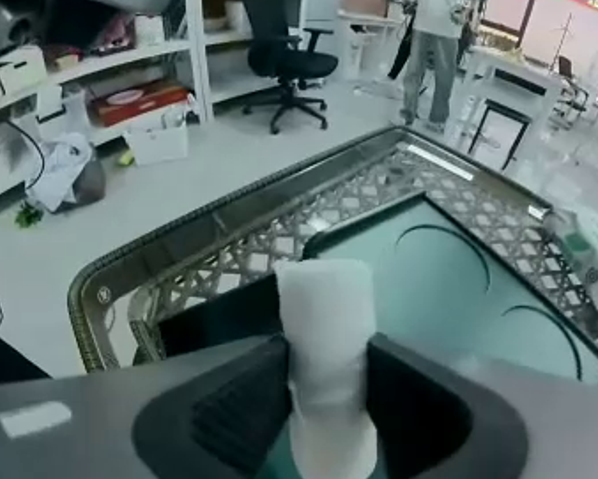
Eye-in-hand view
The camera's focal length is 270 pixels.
**Question:** Report the point-to-point distance between the box at pixel (482, 283) and the spot at (301, 0). Report lengths in centimetres. Round it.
**Answer:** About 239 cm, straight-line.

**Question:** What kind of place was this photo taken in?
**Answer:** It was taken indoors, in a bright workspace with a pale floor and white shelves.

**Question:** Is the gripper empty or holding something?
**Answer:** Holding something

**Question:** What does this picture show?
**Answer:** A gripper with black fingers holds a soft-looking white object above a patterned tray with a green panel, with shelves, an office chair and a standing person in the background.

